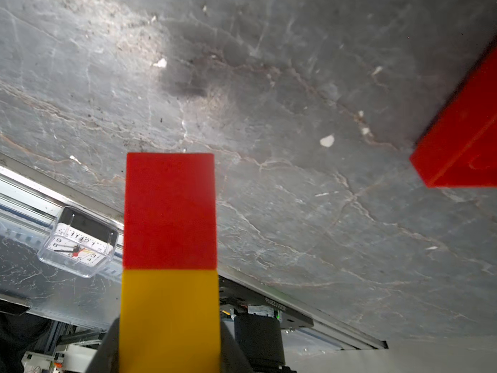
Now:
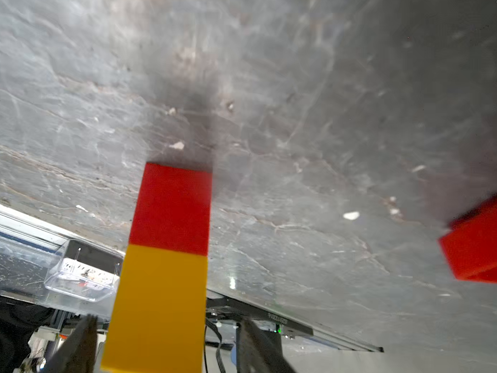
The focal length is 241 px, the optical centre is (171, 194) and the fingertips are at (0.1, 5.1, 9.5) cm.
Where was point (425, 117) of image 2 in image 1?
[372, 5]
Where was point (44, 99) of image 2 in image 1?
[40, 15]
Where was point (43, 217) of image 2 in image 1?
[38, 178]
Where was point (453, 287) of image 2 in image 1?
[438, 235]
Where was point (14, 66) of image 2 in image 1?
out of view
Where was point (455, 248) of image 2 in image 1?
[423, 159]
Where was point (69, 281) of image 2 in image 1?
[63, 252]
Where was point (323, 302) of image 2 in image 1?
[317, 275]
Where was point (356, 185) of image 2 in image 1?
[326, 99]
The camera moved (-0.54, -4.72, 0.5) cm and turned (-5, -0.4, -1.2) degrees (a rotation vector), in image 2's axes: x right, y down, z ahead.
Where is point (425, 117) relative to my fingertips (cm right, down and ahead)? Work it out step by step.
In image 1: (372, 5)
Lens distortion: small
Corrected for the turn = (372, 5) rotated by (5, 0.4, 1.2) degrees = (395, -28)
Parallax in y = -28 − 117 = -145 px
Pixels from centre = -28 − 194 = -222 px
Depth = (focal length × move down − pixels from centre × move ahead) ÷ parallax = (241 × (-4.72) − (-222) × 0.5) ÷ (-145) = (-1137.52 − (-111)) ÷ (-145) = -1026.52 ÷ (-145) = 7.1 cm
Right of the camera ≈ 7.5 cm
Down from the camera ≈ -2.1 cm
From the fingertips = (right, down, depth) − fingertips = (7.5, -2.1, 7.1) − (0.1, 5.1, 9.5) = (7.4, -7.2, -2.4) cm
Would closing now pinch that exact spot? no
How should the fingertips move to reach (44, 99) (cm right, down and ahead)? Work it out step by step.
In image 1: (40, 15)
Lens distortion: small
Corrected for the turn = (40, 15) rotated by (5, 0.4, 1.2) degrees = (37, -22)
Parallax in y = -22 − 99 = -121 px
Pixels from centre = -22 − 194 = -216 px
Depth = (focal length × move down − pixels from centre × move ahead) ÷ parallax = (241 × (-4.72) − (-216) × 0.5) ÷ (-121) = (-1137.52 − (-108)) ÷ (-121) = -1029.52 ÷ (-121) = 8.5 cm
Right of the camera ≈ -4.5 cm
Down from the camera ≈ -3.1 cm
From the fingertips = (right, down, depth) − fingertips = (-4.5, -3.1, 8.5) − (0.1, 5.1, 9.5) = (-4.6, -8.2, -1.0) cm
Would closing now pinch that exact spot? no
